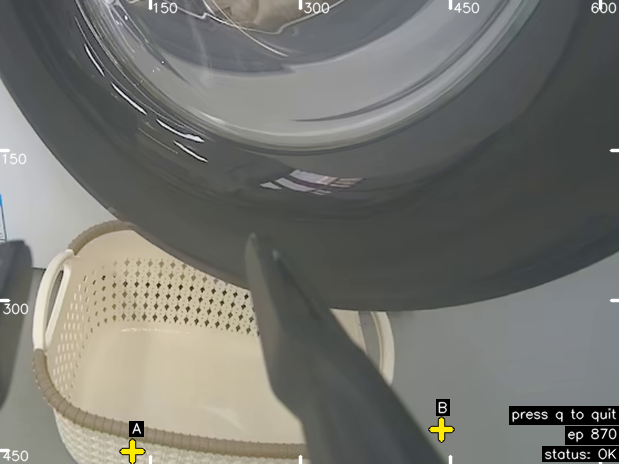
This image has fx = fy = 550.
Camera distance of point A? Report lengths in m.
roughly 0.395 metres
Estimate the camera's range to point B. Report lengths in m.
roughly 0.607 metres
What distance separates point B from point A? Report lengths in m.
roughly 0.326 metres
